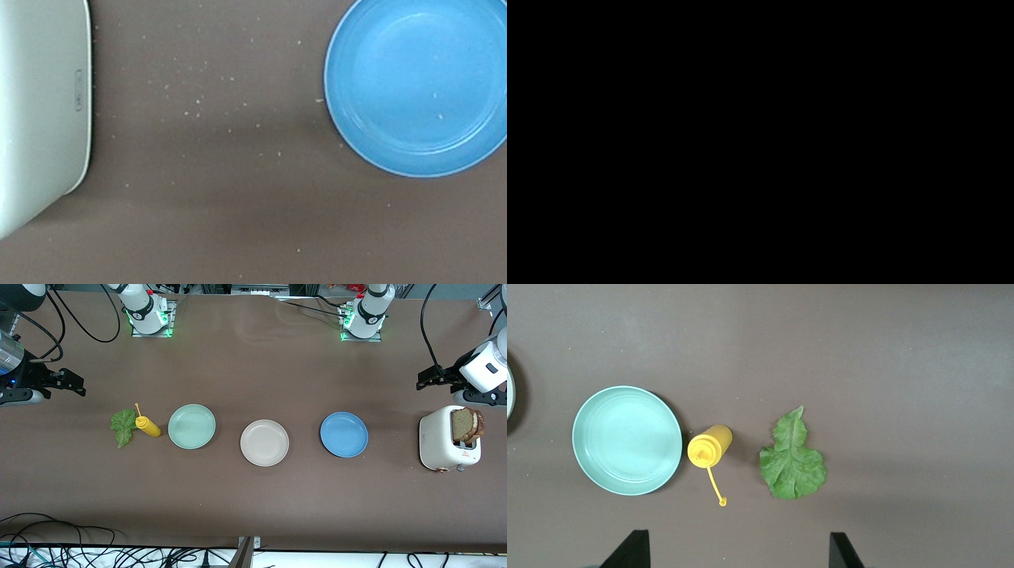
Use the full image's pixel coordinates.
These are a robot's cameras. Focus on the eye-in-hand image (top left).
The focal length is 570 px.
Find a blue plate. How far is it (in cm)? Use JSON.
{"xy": [427, 73], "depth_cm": 55.7}
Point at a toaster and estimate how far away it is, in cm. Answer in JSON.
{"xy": [29, 91], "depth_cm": 42.3}
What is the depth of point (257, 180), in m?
0.582
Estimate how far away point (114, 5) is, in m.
0.538
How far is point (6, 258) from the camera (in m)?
0.592
